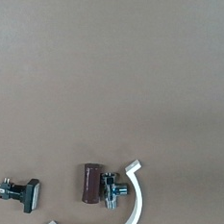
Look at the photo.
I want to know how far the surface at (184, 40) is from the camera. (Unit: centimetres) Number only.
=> 59.8
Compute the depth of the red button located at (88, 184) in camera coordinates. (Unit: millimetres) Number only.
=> 584
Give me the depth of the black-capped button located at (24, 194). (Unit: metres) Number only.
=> 0.577
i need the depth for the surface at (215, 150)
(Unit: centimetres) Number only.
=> 62.6
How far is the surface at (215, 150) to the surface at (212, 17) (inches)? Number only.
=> 8.1
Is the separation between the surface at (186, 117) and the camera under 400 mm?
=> No.
